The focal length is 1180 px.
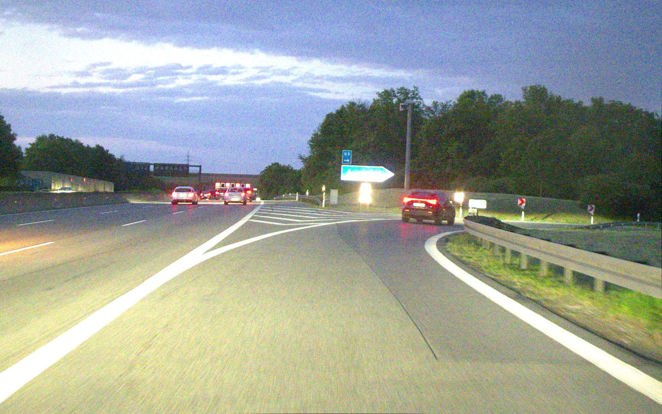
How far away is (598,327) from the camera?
13.1 metres

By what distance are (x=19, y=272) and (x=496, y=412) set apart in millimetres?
12701

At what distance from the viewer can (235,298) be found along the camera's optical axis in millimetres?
15158

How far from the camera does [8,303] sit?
14313 mm

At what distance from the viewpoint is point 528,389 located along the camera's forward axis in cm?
866

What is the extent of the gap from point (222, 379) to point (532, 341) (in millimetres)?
3780

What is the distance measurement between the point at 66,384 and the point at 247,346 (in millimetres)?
2441

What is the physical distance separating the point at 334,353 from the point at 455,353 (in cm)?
108

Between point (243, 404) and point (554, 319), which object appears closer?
point (243, 404)

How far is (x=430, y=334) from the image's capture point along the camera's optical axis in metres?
12.1

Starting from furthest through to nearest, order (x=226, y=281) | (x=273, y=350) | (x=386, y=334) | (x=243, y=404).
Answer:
(x=226, y=281) > (x=386, y=334) > (x=273, y=350) > (x=243, y=404)

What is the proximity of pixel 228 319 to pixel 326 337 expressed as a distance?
175 cm

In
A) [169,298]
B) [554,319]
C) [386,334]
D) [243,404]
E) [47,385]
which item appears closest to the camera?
[243,404]

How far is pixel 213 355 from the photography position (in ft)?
33.4

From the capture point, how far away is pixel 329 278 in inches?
730

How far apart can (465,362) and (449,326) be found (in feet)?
7.87

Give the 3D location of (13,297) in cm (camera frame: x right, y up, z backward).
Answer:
(-399, -120, -1499)

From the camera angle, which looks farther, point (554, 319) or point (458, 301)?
point (458, 301)

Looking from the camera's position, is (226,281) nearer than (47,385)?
No

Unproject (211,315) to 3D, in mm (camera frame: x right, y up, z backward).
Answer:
(-1317, -1253, -13274)

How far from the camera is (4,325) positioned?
40.2 ft

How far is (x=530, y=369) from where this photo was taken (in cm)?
982

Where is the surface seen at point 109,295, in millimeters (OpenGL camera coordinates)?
(-2840, -1195, -15303)
